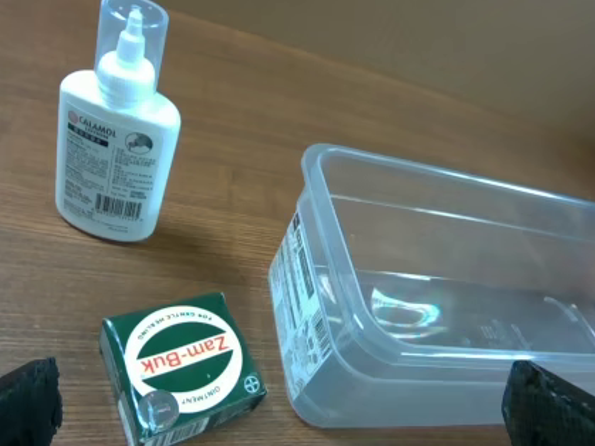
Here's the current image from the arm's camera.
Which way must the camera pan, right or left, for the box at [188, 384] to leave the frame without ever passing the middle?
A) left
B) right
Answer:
B
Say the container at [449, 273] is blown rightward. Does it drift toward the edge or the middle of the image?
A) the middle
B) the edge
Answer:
B
